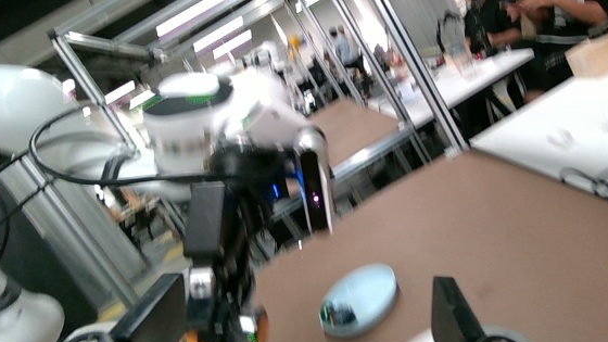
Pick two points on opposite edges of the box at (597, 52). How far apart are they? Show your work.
True size: about 11.9 cm
Opposite edges: (591, 40), (607, 73)
Size in pixels = sqrt((607 - 591)^2 + (73 - 40)^2) = 37 px
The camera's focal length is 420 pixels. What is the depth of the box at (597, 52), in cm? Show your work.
Depth = focal length * true size / size in pixels = 420 * 11.9 / 37 = 135.1 cm
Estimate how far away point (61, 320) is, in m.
0.785
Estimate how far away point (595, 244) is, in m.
0.709
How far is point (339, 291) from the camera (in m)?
0.995
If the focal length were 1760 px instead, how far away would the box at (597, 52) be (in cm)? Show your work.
Depth = focal length * true size / size in pixels = 1760 * 11.9 / 37 = 566.1 cm
